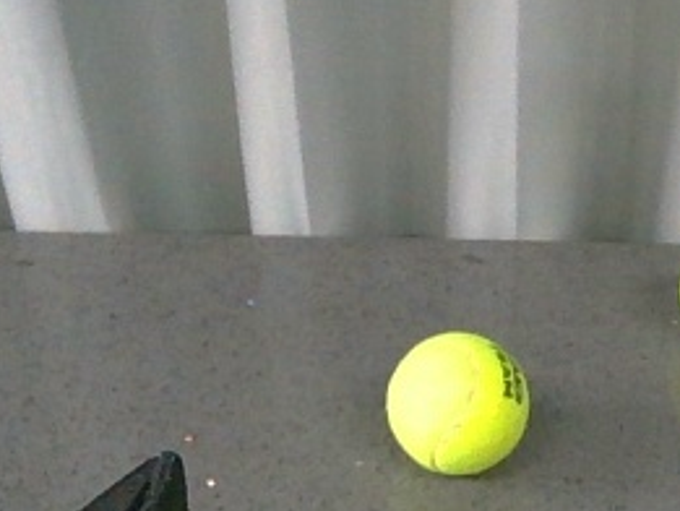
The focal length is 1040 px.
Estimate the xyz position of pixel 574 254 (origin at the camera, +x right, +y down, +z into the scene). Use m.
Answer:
(0.156, -0.001, 0.681)

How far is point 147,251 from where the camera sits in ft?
2.289

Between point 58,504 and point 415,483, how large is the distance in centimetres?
16.3

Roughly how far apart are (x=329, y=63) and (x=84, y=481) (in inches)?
11.31

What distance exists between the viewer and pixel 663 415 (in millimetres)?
530

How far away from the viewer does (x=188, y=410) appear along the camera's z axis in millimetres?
551

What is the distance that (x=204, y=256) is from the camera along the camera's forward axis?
689 millimetres

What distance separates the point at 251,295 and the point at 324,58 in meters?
0.151

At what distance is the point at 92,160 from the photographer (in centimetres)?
69.9

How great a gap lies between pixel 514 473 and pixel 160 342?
0.221 m

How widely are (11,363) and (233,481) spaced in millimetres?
163

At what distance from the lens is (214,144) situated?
715mm

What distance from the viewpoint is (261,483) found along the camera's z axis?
1.641 feet

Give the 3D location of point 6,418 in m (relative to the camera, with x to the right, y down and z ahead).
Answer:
(-0.165, 0.082, 0.552)

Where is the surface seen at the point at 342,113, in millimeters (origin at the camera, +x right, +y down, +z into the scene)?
(3, -90, 673)

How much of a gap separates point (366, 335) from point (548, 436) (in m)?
0.132

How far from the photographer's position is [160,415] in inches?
21.56

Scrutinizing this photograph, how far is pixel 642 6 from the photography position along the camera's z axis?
62.5 cm
